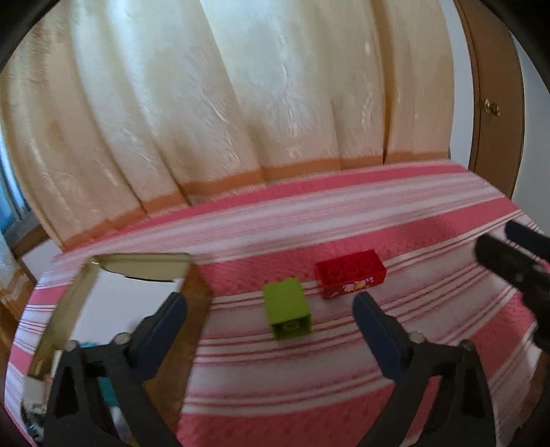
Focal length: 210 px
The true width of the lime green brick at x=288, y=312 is 3.3 centimetres.
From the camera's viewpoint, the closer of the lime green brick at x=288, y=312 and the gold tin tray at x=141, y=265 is the lime green brick.
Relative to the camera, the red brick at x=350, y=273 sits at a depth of 17.6 centimetres.
